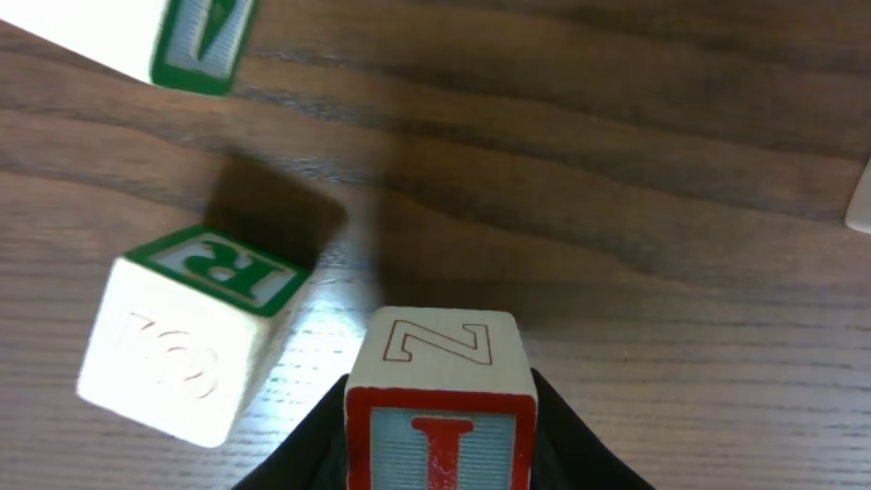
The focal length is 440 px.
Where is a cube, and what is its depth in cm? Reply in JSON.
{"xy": [170, 41], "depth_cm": 7.2}
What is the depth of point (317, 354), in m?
0.113
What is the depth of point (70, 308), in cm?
11.1
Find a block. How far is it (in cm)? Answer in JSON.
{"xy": [204, 297], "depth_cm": 7.8}
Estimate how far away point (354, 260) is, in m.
0.108
